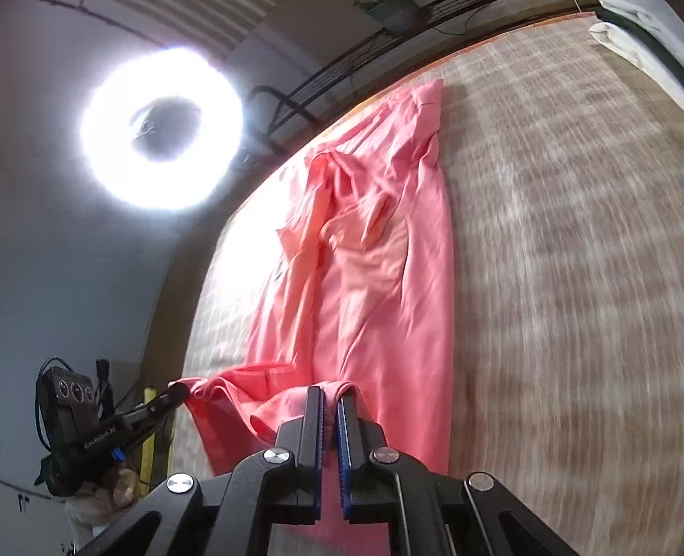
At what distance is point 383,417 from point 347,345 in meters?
0.056

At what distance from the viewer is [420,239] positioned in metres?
0.191

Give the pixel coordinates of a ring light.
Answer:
(160, 128)

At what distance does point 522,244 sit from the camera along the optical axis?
0.148 metres

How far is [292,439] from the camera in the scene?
86 mm

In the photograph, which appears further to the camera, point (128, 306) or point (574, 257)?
point (128, 306)

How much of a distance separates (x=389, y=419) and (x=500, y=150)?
186 millimetres

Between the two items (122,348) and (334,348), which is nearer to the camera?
(334,348)

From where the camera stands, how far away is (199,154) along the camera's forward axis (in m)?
0.470

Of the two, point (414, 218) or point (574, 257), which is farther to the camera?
point (414, 218)

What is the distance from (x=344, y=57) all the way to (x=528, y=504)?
45.87 inches

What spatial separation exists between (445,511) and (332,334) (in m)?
0.171

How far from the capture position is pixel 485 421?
0.130 meters

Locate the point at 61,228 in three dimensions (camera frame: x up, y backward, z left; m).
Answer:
(0.429, -1.528, 2.014)

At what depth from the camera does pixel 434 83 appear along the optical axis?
0.252 meters

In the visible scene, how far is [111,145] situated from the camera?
372mm

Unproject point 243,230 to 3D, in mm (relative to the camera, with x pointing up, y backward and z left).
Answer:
(78, -476, 157)

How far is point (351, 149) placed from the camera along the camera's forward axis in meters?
0.323
